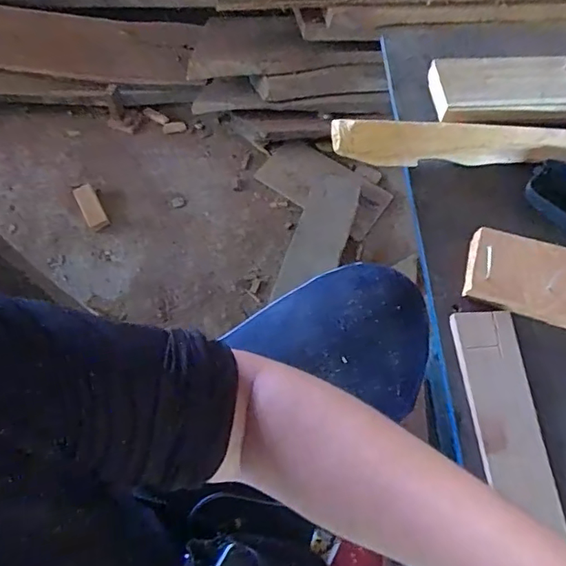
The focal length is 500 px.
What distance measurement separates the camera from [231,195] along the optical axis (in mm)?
1403

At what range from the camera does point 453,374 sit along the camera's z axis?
1.354 feet

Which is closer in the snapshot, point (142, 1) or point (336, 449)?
point (336, 449)

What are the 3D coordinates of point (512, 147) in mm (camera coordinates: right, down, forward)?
(224, -132, 491)

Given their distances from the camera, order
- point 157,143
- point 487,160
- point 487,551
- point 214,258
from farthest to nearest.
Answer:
point 157,143 → point 214,258 → point 487,160 → point 487,551

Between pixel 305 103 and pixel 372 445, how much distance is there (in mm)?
1219

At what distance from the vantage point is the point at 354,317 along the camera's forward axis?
0.541m

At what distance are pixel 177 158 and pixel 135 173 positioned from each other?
0.413 ft

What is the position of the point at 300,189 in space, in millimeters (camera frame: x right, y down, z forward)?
(48, -256, 1383)

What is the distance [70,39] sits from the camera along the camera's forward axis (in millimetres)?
1533

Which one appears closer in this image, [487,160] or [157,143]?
[487,160]

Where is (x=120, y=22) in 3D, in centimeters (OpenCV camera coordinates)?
(-51.5, -82.5, 159.5)

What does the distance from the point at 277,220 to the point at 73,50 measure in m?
0.833

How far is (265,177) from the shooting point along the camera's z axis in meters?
1.419

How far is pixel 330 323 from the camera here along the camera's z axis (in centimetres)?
53.9

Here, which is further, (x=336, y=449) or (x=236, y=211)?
(x=236, y=211)

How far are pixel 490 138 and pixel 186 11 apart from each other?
146.8 centimetres

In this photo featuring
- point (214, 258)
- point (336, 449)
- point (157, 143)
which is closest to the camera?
point (336, 449)

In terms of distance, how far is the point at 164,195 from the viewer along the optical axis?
4.585ft

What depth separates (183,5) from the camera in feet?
5.262

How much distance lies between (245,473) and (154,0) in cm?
166.1

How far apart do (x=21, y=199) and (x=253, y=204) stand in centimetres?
63.8

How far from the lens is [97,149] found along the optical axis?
1464 mm
